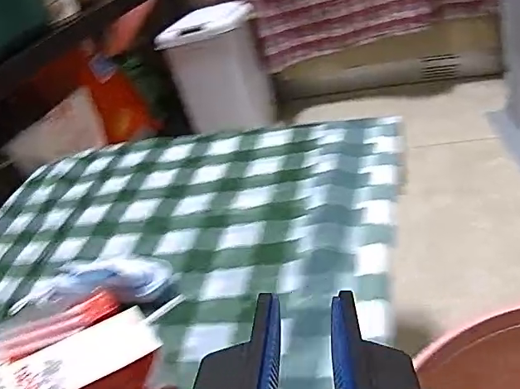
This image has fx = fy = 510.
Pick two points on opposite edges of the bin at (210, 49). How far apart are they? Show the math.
Actual span ~ 21.2 cm
Edges: (175, 82), (260, 60)
Span in pixels = sqrt((260 - 175)**2 + (82 - 60)**2) = 88 px
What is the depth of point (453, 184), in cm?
97.2
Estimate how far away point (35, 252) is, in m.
0.47
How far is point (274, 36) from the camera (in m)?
1.24
